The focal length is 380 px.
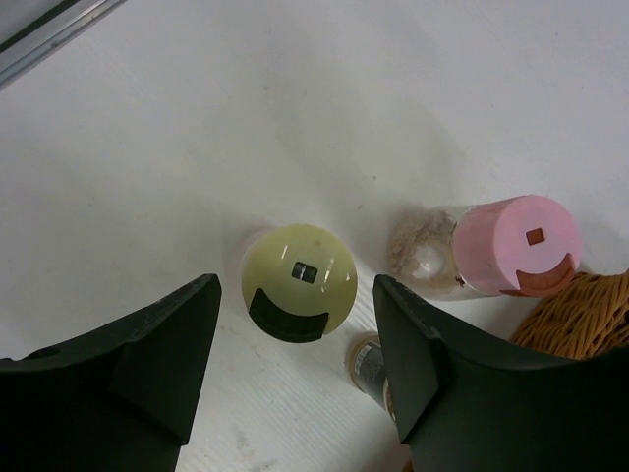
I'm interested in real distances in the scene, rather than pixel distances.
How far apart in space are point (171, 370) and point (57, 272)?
0.589ft

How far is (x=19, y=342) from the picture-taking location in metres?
0.225

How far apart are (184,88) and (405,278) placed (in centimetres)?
19.6

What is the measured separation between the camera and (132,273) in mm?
240

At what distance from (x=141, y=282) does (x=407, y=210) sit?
187 millimetres

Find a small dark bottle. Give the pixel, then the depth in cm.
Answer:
(366, 361), 23.7 cm

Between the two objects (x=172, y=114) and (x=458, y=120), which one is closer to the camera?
(x=172, y=114)

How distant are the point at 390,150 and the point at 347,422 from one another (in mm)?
192

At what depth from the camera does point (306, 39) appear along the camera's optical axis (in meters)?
0.273

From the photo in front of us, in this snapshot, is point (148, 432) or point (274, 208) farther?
point (274, 208)

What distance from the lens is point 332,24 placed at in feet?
0.912

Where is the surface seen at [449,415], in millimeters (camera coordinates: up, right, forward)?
(-33, 27, 72)

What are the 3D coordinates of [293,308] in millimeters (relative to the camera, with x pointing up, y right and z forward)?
(-26, -5, 149)

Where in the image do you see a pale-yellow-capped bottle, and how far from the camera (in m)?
(300,281), 0.150 m

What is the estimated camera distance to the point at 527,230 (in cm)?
17.2

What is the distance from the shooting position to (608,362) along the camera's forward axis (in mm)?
39

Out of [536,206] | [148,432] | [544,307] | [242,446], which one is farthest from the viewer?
[544,307]

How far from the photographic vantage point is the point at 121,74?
248 millimetres

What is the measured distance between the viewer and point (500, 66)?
0.302 metres

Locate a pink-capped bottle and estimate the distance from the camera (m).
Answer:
(516, 245), 0.170 m
